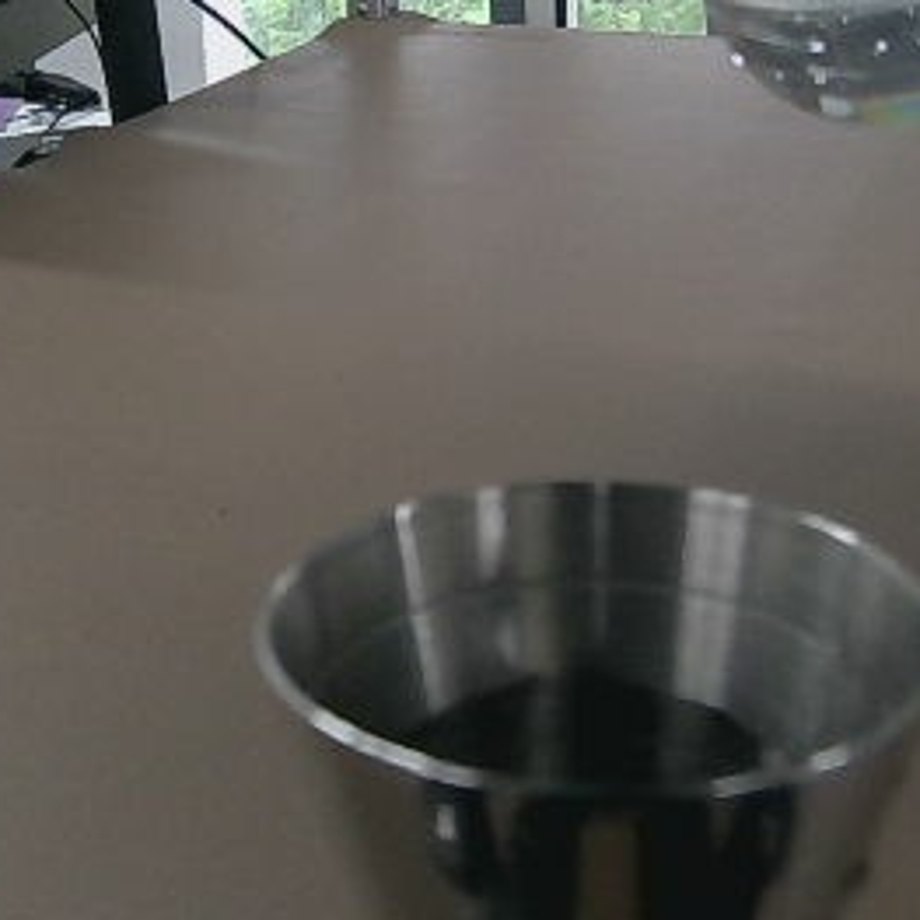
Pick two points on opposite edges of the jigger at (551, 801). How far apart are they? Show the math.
True span ≈ 3.4 cm
Edges: (341, 801), (886, 801)
Apparent span = 886 − 341 = 545 px
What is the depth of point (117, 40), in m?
1.100
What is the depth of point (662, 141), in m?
0.991
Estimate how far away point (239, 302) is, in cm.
76.4
